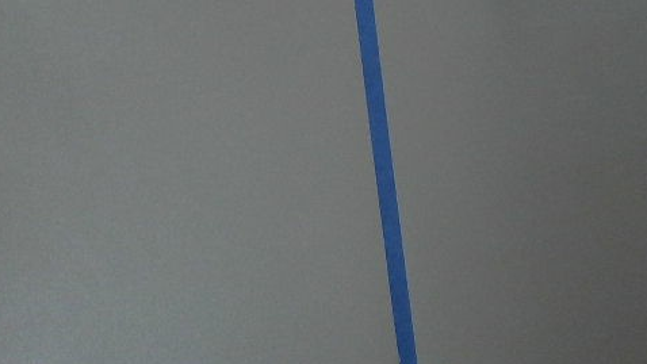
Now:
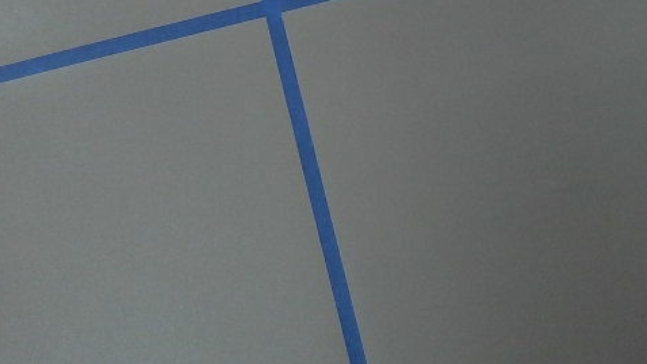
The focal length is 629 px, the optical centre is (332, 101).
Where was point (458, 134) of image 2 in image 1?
[545, 68]
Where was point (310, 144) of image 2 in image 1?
[377, 59]
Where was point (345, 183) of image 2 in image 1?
[411, 108]
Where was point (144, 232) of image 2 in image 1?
[176, 137]
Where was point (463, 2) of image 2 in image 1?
out of view
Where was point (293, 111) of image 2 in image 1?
[361, 20]
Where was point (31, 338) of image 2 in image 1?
[37, 243]
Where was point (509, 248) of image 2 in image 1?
[584, 201]
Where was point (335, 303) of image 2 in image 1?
[382, 240]
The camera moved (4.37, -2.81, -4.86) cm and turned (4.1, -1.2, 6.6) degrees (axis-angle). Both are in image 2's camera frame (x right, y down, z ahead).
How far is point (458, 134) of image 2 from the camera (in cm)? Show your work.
In image 1: (545, 68)
Lens distortion: small
With the camera's turn undone = (545, 68) rotated by (-4.1, 1.2, -6.6) degrees = (557, 88)
Disparity in x = 557 - 458 = 99 px
Pixels from centre = 557 - 332 = 225 px
Depth = (focal length * move right - pixels from centre * move ahead) / disparity = (629 * 4.37 - 225 * (-4.86)) / 99 = (2748.73 - (-1093.5)) / 99 = 3842.23 / 99 = 38.8 cm
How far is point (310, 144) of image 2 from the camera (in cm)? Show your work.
In image 1: (377, 59)
Lens distortion: small
With the camera's turn undone = (377, 59) rotated by (-4.1, 1.2, -6.6) degrees = (388, 98)
Disparity in x = 388 - 310 = 78 px
Pixels from centre = 388 - 332 = 56 px
Depth = (focal length * move right - pixels from centre * move ahead) / disparity = (629 * 4.37 - 56 * (-4.86)) / 78 = (2748.73 - (-272.16)) / 78 = 3020.89 / 78 = 38.7 cm
